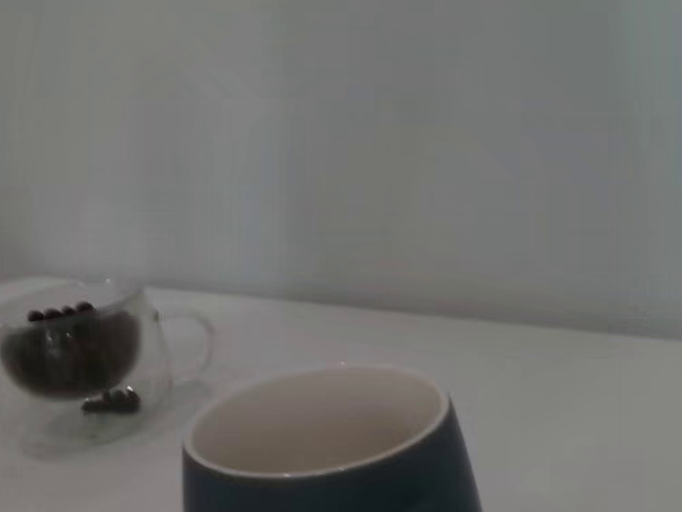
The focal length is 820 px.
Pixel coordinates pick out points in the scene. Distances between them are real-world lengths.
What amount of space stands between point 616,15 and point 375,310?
0.869ft

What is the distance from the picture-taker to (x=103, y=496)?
39.3 centimetres

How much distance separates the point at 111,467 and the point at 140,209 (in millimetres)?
347

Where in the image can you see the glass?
(16, 398)

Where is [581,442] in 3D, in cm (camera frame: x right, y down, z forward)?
(11.0, 8.5, 37.7)

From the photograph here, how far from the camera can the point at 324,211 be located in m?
0.62

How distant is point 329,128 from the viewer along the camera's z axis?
0.59 m

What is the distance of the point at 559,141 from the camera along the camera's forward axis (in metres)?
0.50

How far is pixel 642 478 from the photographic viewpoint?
34.0cm

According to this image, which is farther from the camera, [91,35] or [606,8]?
[91,35]

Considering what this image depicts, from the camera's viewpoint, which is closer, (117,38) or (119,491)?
(119,491)

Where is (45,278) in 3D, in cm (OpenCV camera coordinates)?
(-29.7, 2.2, 83.5)

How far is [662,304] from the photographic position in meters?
0.50

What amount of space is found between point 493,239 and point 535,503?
0.24 metres

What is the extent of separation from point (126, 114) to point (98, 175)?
2.96 inches

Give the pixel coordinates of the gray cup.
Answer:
(307,503)

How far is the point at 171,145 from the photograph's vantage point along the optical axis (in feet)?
2.23

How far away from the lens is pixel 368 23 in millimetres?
545
